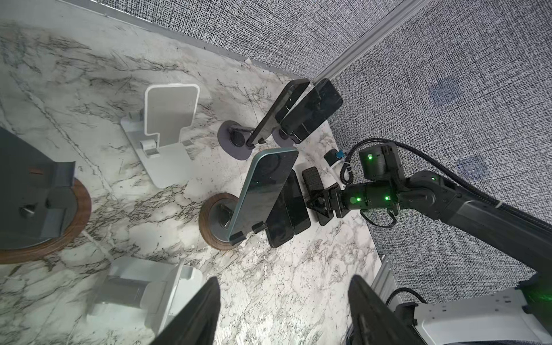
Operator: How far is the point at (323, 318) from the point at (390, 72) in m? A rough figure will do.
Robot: 0.74
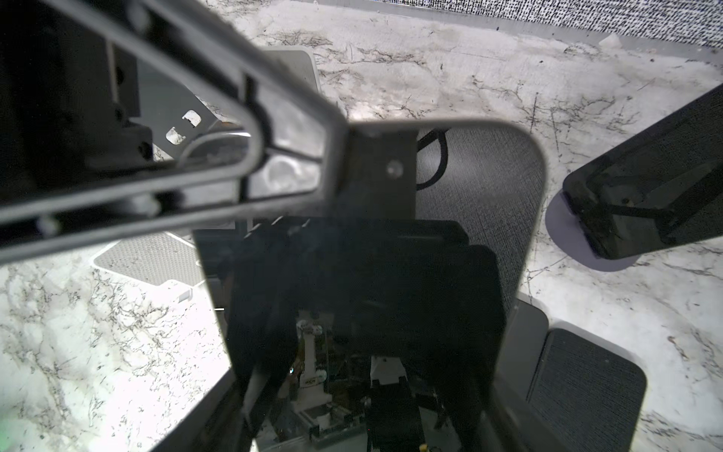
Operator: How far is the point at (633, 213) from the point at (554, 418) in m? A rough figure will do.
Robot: 0.16
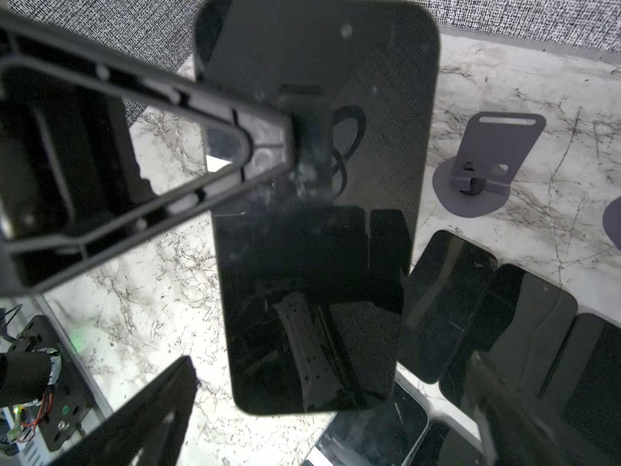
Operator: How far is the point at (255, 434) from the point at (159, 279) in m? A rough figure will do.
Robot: 0.25
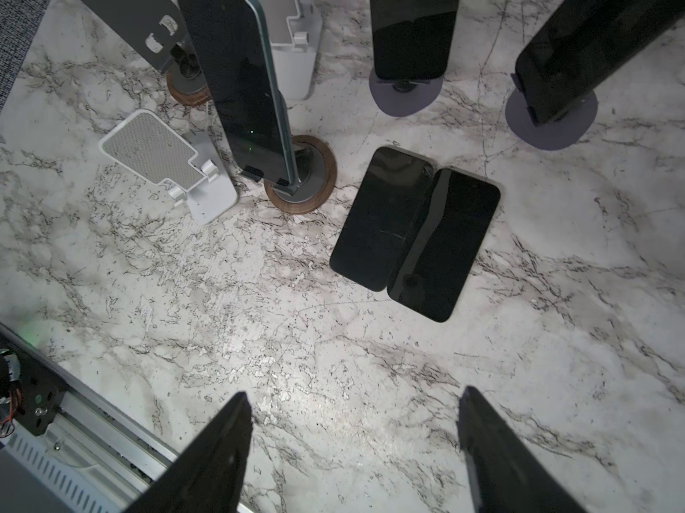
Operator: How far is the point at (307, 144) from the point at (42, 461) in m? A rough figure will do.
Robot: 0.53
